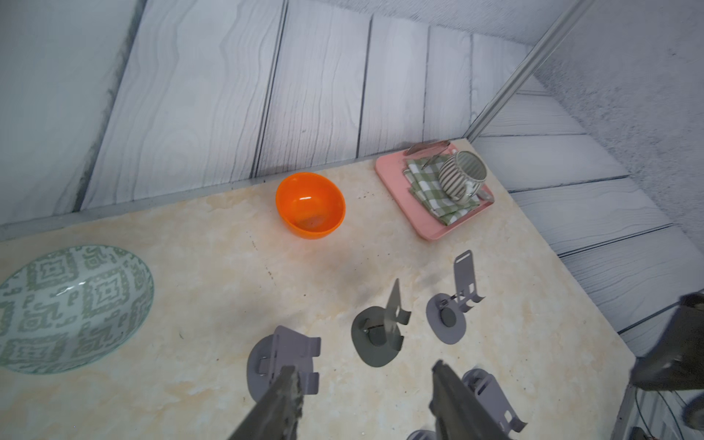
Query: Can you estimate how wide the orange bowl at column 309, row 197 actually is?
Result: It measures about 4.0 inches.
Query: How far into the scene is the orange bowl at column 309, row 197, counting from the camera?
Result: 16.6 inches, roughly.
